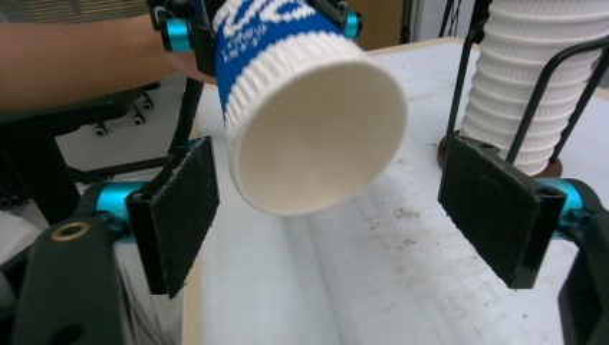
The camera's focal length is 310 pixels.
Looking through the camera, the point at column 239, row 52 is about 11.0 cm away.
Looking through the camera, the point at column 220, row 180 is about 33.1 cm away.
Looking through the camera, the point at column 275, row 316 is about 20.7 cm away.
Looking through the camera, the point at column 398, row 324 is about 19.6 cm away.
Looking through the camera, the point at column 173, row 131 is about 174.9 cm away.
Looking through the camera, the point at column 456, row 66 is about 51.7 cm away.
